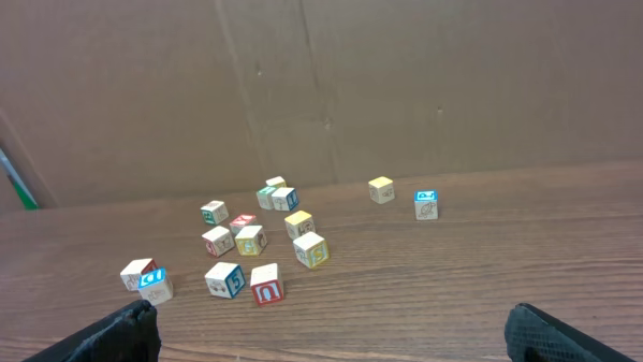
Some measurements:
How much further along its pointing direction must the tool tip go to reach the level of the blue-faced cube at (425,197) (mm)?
Around 360 mm

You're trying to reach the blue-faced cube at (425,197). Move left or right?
Right

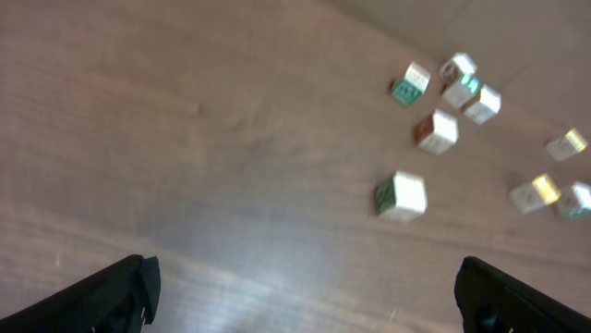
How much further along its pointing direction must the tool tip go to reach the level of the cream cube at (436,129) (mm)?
Around 242 mm

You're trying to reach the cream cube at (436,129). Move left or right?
Right

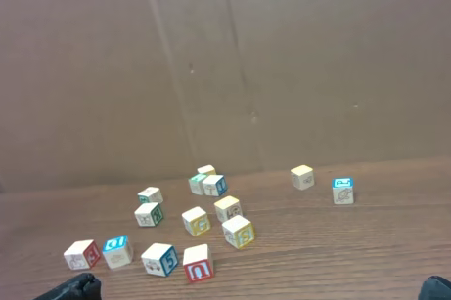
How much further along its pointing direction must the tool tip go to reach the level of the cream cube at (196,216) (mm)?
Around 335 mm

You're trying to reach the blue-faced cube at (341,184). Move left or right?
Right

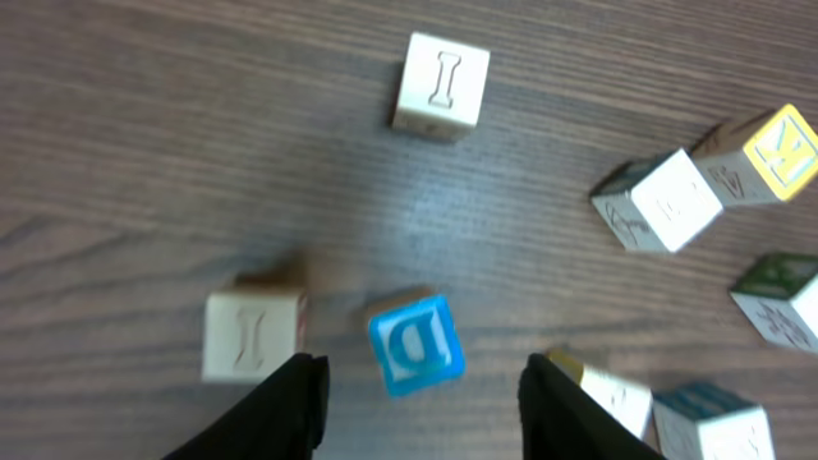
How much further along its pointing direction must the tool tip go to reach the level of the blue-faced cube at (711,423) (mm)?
Around 42 mm

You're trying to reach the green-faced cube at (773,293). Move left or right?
Right

